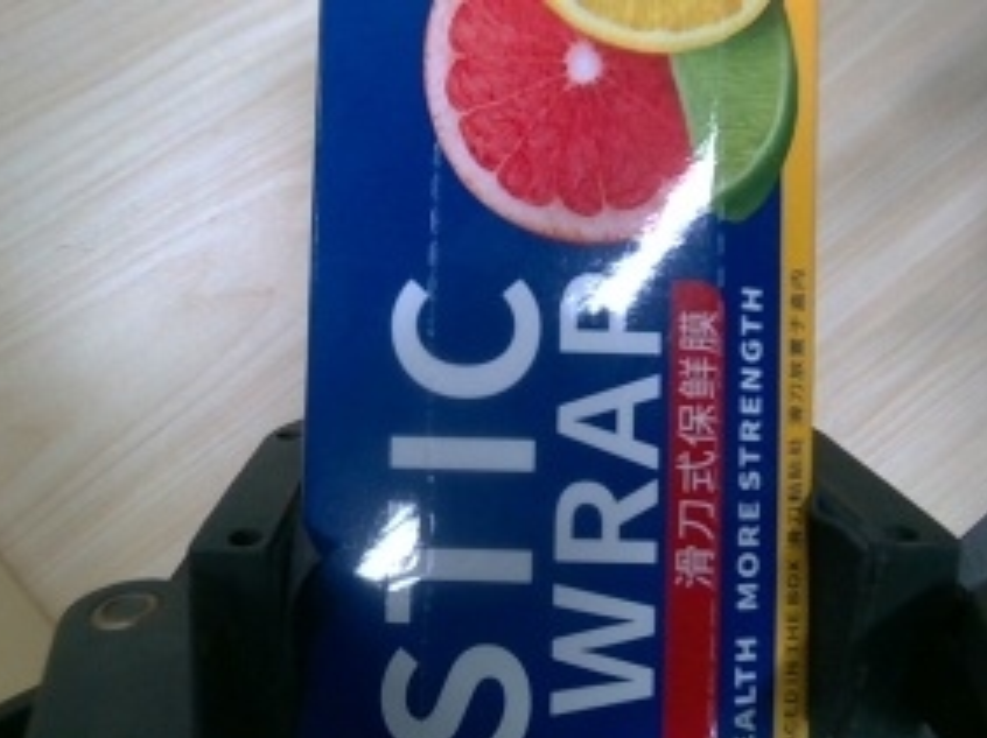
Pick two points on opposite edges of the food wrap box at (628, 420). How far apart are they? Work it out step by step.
Actual span ≈ 5.2 cm
Opposite edges: (308, 415), (808, 424)
Span in the image = √((808 − 308)² + (424 − 415)²) = 500 px
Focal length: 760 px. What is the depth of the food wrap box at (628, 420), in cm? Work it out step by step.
Depth = focal length × actual span ÷ span in the image = 760 × 5.2 ÷ 500 = 7.9 cm
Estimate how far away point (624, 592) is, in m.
0.077
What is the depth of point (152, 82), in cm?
23.3
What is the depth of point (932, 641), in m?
0.073
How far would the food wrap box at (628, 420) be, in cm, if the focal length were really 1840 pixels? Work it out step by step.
Depth = focal length × actual span ÷ span in the image = 1840 × 5.2 ÷ 500 = 19.1 cm
